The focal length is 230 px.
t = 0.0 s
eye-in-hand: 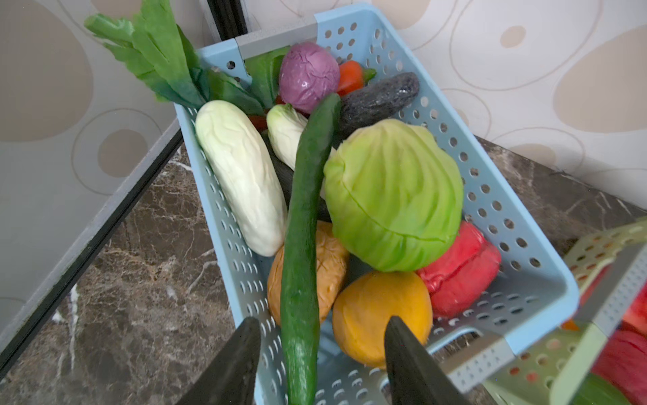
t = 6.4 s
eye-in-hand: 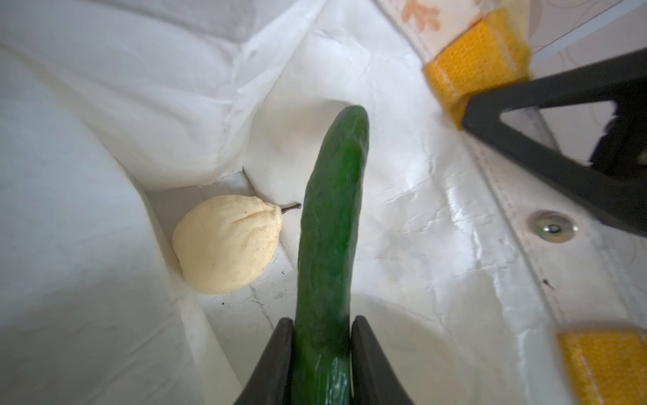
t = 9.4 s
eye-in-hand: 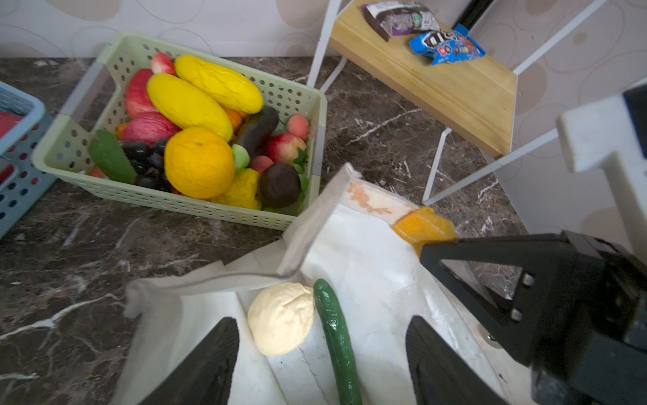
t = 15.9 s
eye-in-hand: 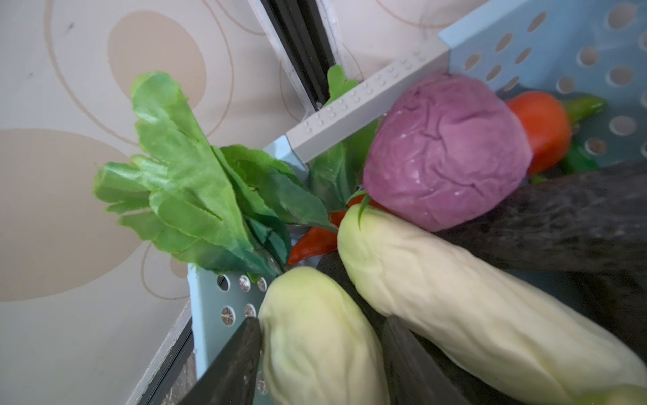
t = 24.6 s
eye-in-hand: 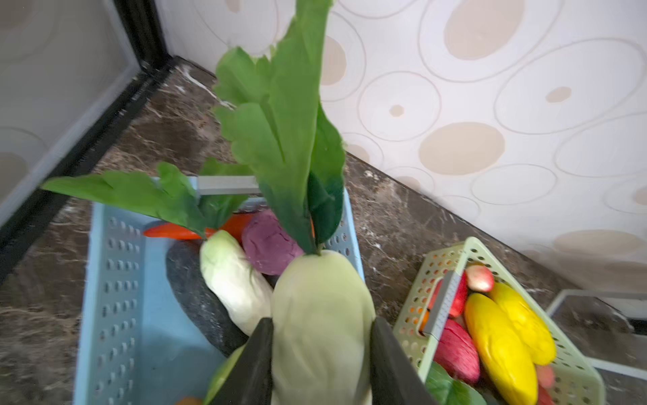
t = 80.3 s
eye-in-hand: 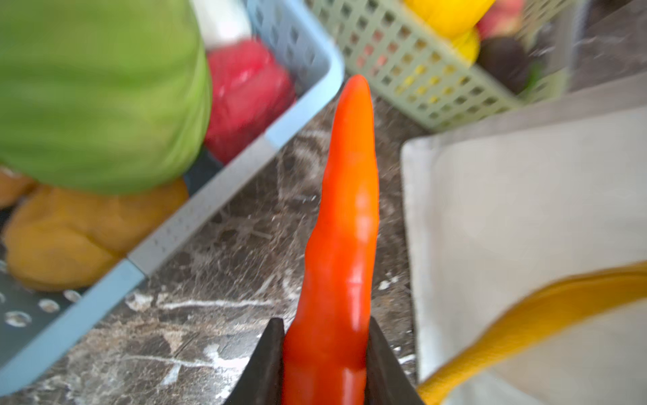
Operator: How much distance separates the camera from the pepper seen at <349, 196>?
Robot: 0.081 metres
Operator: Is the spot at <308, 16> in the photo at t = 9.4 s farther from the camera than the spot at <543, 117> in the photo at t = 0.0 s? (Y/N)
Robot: Y
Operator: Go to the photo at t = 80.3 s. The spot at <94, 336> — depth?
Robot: 0.156 metres
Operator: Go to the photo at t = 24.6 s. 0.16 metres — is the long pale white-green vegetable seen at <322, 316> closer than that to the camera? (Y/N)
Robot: Y
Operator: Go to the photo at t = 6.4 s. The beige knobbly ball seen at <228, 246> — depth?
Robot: 0.168 metres
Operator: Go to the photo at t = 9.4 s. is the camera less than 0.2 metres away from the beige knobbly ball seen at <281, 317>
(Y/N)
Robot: N
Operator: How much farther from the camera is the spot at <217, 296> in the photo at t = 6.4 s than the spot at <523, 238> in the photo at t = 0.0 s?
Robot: 0.042 metres
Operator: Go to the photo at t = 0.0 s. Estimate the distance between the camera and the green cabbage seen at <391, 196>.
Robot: 0.123 metres
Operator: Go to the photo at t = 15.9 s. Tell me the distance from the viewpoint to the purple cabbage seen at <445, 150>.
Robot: 0.077 metres
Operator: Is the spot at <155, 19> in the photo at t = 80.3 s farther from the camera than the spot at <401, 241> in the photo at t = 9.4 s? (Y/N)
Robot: N
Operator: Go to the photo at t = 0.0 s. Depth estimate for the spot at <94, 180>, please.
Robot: 0.257 metres
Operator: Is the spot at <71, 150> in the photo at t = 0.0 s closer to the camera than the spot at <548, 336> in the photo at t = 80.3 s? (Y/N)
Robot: N
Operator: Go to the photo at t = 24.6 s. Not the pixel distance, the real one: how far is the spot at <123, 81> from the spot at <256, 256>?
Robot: 0.316 metres
